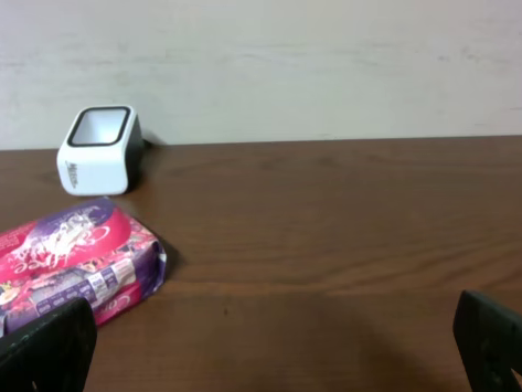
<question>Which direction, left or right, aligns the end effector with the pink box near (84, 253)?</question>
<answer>left</answer>
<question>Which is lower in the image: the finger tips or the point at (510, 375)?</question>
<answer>the point at (510, 375)</answer>
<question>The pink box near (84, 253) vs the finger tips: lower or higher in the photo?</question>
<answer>higher</answer>
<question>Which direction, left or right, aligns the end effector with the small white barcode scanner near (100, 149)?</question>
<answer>left</answer>
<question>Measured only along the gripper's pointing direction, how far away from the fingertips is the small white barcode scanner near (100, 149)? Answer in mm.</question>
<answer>355mm</answer>
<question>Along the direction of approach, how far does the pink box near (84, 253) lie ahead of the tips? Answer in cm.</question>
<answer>17.0cm</answer>
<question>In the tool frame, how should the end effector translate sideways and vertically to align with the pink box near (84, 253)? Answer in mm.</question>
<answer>left 149mm / down 89mm</answer>
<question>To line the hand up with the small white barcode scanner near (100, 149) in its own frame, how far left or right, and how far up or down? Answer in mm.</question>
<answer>left 211mm / down 59mm</answer>
